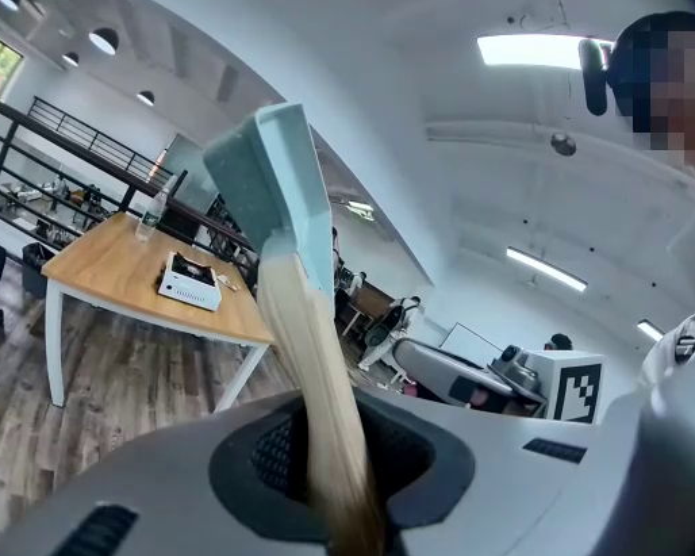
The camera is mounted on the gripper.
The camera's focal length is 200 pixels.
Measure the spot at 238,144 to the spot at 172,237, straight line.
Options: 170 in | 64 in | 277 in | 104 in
64 in
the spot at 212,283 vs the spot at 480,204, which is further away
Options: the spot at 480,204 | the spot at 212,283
the spot at 480,204
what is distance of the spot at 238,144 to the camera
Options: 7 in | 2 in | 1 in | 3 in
3 in
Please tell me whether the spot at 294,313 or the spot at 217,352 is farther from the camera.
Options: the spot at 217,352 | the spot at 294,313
the spot at 217,352
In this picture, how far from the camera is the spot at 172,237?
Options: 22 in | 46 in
46 in
